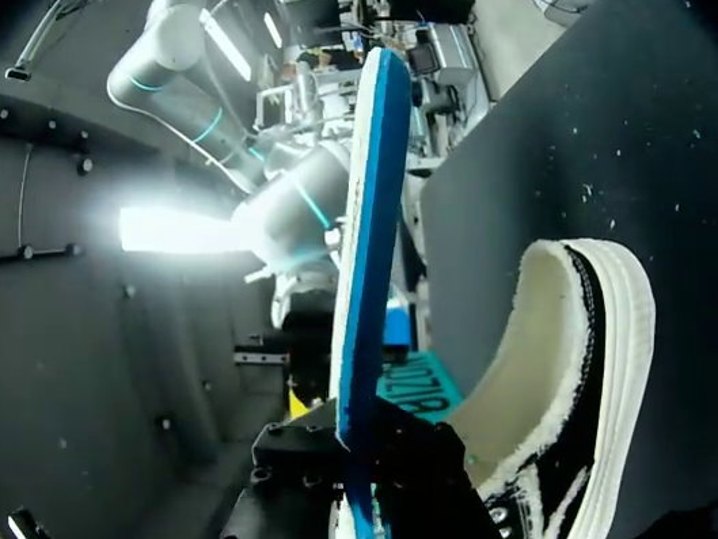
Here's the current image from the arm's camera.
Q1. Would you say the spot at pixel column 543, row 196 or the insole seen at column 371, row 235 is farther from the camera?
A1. The spot at pixel column 543, row 196 lies farther out.

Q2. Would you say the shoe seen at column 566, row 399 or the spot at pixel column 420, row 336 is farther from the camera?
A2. The spot at pixel column 420, row 336 lies farther out.

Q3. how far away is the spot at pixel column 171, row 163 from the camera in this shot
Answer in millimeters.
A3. 2635 millimeters, roughly.

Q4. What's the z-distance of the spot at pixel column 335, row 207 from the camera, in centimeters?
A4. It's roughly 34.2 centimeters from the lens.

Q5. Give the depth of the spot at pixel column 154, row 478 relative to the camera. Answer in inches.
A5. Somewhere near 68.8 inches.

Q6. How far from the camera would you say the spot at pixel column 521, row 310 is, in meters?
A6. Its depth is about 0.144 meters.

